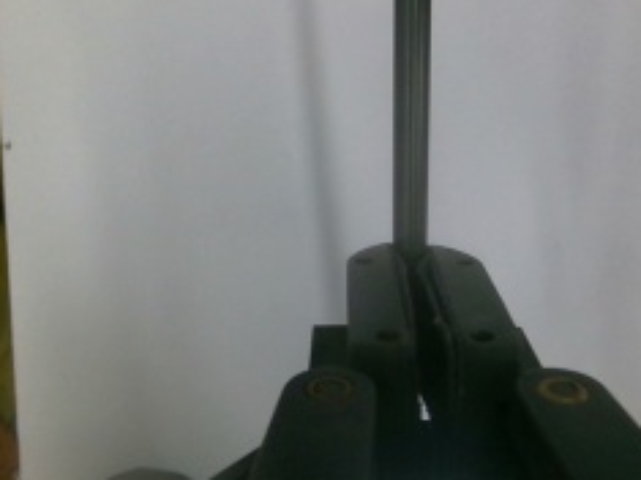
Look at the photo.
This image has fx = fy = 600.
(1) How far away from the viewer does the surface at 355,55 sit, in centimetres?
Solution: The surface at 355,55 lies at roughly 19.4 centimetres from the camera.
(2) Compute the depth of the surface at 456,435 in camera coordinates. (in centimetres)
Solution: The surface at 456,435 sits 7.4 centimetres from the camera.
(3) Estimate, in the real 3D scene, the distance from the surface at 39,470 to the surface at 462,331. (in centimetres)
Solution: In the real scene, the surface at 39,470 and the surface at 462,331 are separated by 17.9 centimetres, point to point.
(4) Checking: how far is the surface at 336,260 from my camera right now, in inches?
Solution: Relative to the camera, the surface at 336,260 sits at a depth of 7.5 inches.
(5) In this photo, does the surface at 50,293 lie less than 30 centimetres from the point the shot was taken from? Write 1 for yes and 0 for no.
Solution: 1
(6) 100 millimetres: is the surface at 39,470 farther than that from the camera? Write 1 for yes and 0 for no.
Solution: 1
